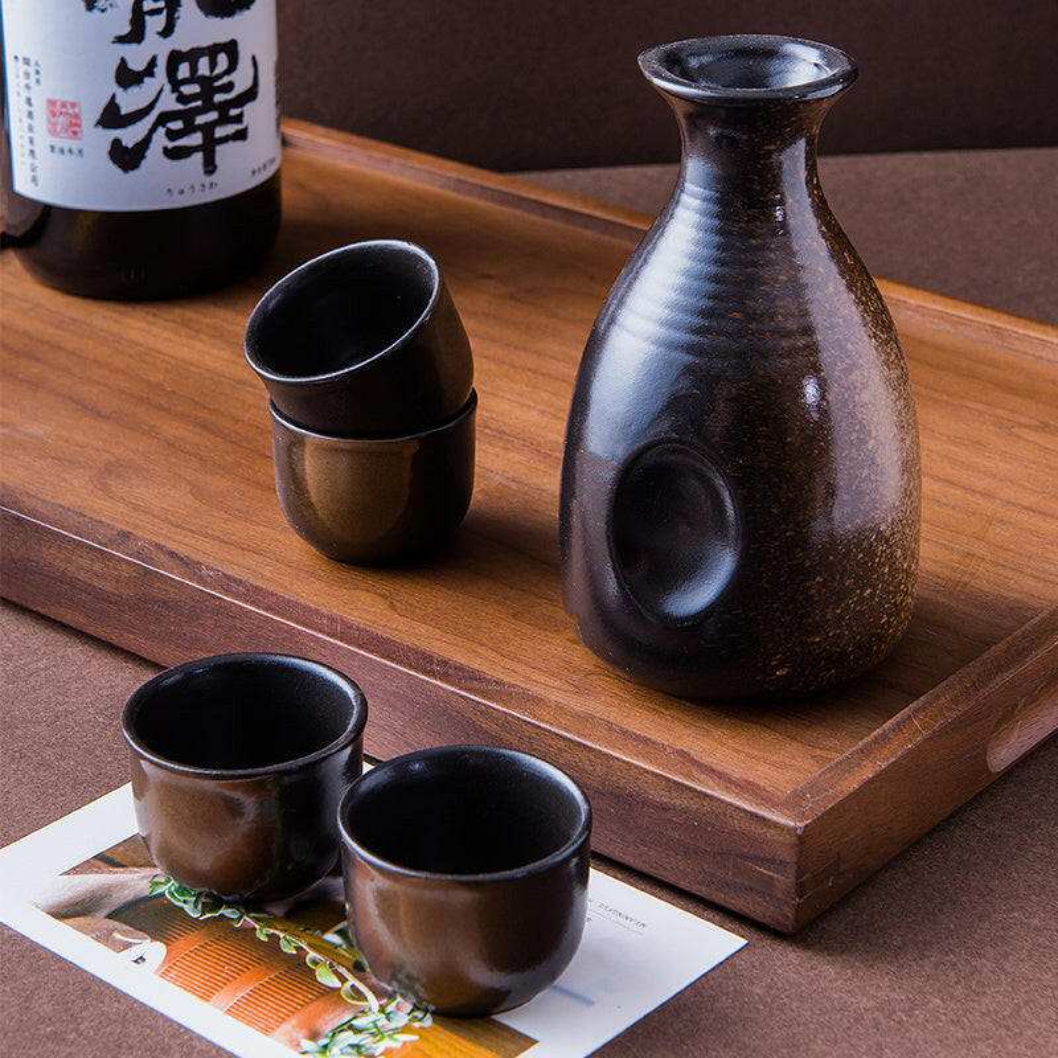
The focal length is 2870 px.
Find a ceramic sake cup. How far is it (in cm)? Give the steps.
Pixel: (466, 876)
Opposite edges: (452, 746), (482, 1013)
Span in the image = √((482 - 452)² + (1013 - 746)²) = 269 px
Actual span ≈ 5.6 cm
Depth = focal length · actual span / span in the image = 2870 · 5.6 / 269 = 59.7 cm
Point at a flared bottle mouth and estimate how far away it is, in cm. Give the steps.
Pixel: (747, 69)
Opposite edges: (639, 64), (856, 72)
Span in the image = √((856 - 639)² + (72 - 64)²) = 217 px
Actual span ≈ 5.0 cm
Depth = focal length · actual span / span in the image = 2870 · 5.0 / 217 = 66.1 cm
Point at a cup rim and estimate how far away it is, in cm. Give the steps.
Pixel: (467, 877)
Opposite edges: (337, 819), (589, 819)
Span in the image = 589 - 337 = 252 px
Actual span ≈ 5.1 cm
Depth = focal length · actual span / span in the image = 2870 · 5.1 / 252 = 58.1 cm
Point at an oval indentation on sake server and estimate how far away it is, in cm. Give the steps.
Pixel: (673, 532)
Opposite edges: (667, 442), (681, 623)
Span in the image = √((681 - 667)² + (623 - 442)²) = 182 px
Actual span ≈ 4.2 cm
Depth = focal length · actual span / span in the image = 2870 · 4.2 / 182 = 66.2 cm
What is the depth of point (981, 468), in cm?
81.3
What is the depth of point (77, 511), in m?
0.772
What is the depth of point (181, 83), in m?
0.893
